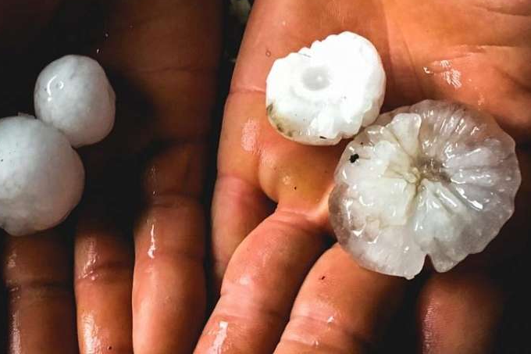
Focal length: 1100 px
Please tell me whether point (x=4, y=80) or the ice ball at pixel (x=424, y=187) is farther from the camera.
Point (x=4, y=80).
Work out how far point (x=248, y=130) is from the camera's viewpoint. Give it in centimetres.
29.3 centimetres.
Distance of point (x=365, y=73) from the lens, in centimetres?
27.5 centimetres.
